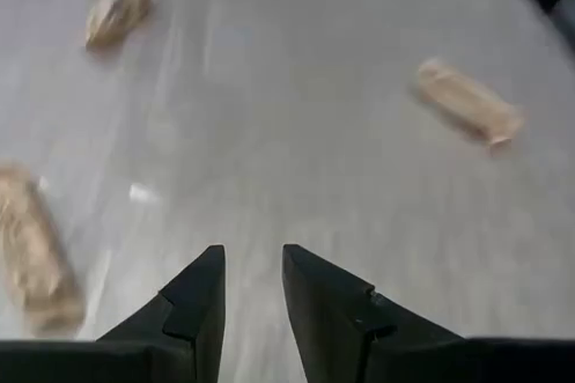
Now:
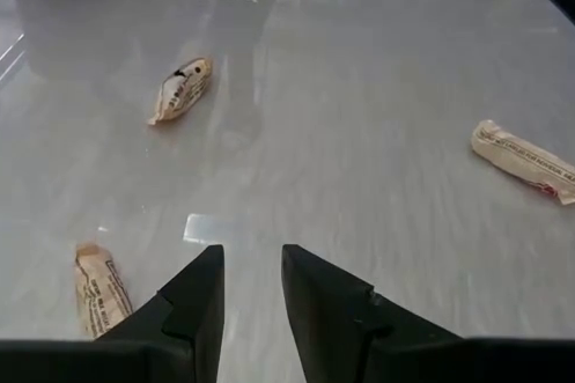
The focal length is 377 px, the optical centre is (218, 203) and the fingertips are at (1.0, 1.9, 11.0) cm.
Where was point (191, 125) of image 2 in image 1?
[130, 53]
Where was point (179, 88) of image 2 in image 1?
[115, 4]
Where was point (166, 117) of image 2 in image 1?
[98, 39]
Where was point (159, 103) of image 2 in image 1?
[90, 21]
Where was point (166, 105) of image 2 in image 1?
[98, 25]
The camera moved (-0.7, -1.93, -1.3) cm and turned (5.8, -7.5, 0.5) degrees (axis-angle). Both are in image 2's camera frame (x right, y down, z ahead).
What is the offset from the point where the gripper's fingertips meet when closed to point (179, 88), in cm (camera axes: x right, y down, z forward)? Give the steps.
Match in image 1: (115, 4)
Lens distortion: small
Corrected for the turn = (115, 4) rotated by (-5.8, 7.5, -0.5) degrees = (168, 55)
Shift in y = 55 - 88 = -33 px
Pixels from centre = 55 - 203 = -148 px
Depth = (focal length * move down - pixels from centre * move ahead) / shift = (377 * (-1.93) - (-148) * (-1.3)) / (-33) = (-727.61 - 192.4) / (-33) = -920.01 / (-33) = 27.9 cm
Right of the camera = (x - centre x) * depth / focal length = (179 - 218) * 27.9 / 377 = -2.9 cm
Down from the camera = (y - centre y) * depth / focal length = (88 - 203) * 27.9 / 377 = -8.5 cm
From the fingertips = (right, down, depth) - fingertips = (-2.9, -8.5, 27.9) - (1.0, 1.9, 11.0) = (-3.9, -10.4, 16.9) cm
Between the fingers? no
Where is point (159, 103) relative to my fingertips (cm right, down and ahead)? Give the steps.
Match in image 1: (90, 21)
Lens distortion: small
Corrected for the turn = (90, 21) rotated by (-5.8, 7.5, -0.5) degrees = (146, 72)
Shift in y = 72 - 103 = -31 px
Pixels from centre = 72 - 203 = -131 px
Depth = (focal length * move down - pixels from centre * move ahead) / shift = (377 * (-1.93) - (-131) * (-1.3)) / (-31) = (-727.61 - 170.3) / (-31) = -897.91 / (-31) = 29.0 cm
Right of the camera = (x - centre x) * depth / focal length = (159 - 218) * 29.0 / 377 = -4.5 cm
Down from the camera = (y - centre y) * depth / focal length = (103 - 203) * 29.0 / 377 = -7.7 cm
From the fingertips = (right, down, depth) - fingertips = (-4.5, -7.7, 29.0) - (1.0, 1.9, 11.0) = (-5.5, -9.6, 18.0) cm
Between the fingers? no
